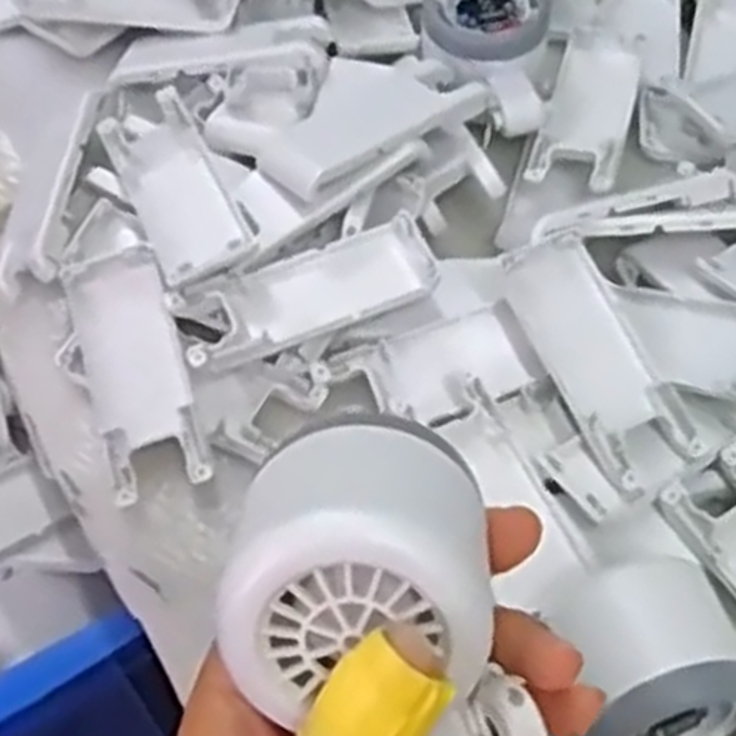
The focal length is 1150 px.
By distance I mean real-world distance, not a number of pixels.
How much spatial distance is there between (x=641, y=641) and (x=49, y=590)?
0.262 m

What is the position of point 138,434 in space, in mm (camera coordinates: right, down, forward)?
(-88, 26, 447)

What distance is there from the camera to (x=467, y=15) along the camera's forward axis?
1.725 ft

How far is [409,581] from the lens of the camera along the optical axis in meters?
0.234

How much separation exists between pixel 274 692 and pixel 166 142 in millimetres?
313

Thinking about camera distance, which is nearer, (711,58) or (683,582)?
(683,582)

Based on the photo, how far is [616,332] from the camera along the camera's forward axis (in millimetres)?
458

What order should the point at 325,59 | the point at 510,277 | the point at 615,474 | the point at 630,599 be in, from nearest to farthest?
the point at 630,599
the point at 615,474
the point at 510,277
the point at 325,59

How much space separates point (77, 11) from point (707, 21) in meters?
0.308

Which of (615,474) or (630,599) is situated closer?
(630,599)

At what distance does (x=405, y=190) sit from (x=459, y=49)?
78 millimetres

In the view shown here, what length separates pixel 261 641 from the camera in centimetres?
24.0

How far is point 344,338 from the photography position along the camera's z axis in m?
0.470

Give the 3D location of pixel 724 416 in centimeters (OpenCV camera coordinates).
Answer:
(13.9, 1.9, 44.0)

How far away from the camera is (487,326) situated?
1.539 feet

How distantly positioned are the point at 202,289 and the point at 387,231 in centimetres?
8.0

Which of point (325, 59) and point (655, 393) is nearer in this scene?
point (655, 393)

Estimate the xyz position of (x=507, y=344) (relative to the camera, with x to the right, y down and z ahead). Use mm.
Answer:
(57, -10, 467)

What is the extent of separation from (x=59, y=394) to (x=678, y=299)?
0.830ft

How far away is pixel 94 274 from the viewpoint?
0.479 meters

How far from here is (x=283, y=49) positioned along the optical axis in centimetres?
52.0

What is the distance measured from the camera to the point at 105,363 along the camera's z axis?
464 millimetres

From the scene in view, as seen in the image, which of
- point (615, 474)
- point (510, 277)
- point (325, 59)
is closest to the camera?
point (615, 474)
